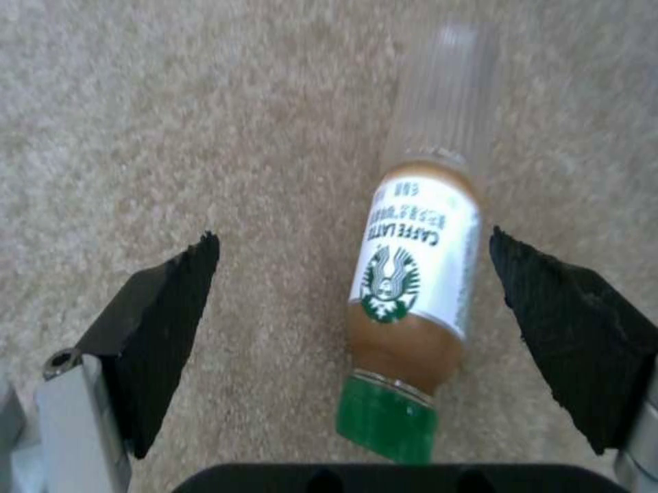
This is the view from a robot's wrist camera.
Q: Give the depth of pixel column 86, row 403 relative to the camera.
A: around 6.2 centimeters
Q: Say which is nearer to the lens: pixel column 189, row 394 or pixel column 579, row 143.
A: pixel column 189, row 394
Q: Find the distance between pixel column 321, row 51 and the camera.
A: around 23.2 centimeters
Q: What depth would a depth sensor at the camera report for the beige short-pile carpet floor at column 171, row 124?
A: around 22.0 centimeters
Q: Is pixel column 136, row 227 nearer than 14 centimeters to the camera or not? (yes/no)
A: no
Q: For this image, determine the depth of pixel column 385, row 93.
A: around 21.9 centimeters
